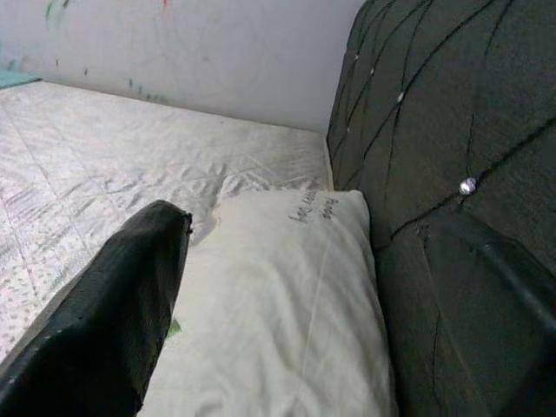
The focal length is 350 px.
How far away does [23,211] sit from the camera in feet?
2.375

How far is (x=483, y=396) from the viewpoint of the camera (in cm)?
7.5

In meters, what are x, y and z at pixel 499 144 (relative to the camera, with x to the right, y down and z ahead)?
(0.194, -0.053, 0.311)

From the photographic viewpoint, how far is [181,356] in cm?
35.3

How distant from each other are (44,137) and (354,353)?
1058mm

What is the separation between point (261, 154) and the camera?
1.167m

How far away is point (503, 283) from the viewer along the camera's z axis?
0.068m

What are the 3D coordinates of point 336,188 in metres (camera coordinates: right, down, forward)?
(0.163, -0.044, 1.002)

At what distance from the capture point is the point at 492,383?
72mm

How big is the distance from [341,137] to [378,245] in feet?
1.858

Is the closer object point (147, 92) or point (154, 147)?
point (154, 147)

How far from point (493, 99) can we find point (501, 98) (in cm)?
1.2

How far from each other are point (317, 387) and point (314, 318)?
0.076 m

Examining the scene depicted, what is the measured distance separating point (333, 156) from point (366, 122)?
370 mm

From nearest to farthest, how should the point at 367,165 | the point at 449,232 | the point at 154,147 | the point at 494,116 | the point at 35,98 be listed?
the point at 449,232 < the point at 494,116 < the point at 367,165 < the point at 154,147 < the point at 35,98

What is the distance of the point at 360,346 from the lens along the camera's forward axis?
1.222 ft

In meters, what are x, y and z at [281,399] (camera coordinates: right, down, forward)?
(0.003, 0.171, 0.312)

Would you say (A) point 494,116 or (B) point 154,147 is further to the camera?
(B) point 154,147

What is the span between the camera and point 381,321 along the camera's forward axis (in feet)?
1.429

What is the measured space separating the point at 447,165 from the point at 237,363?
0.998 feet

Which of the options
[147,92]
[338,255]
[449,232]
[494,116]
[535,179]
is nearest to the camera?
[449,232]

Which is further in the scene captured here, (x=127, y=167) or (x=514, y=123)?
(x=127, y=167)

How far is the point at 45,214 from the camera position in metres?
0.730
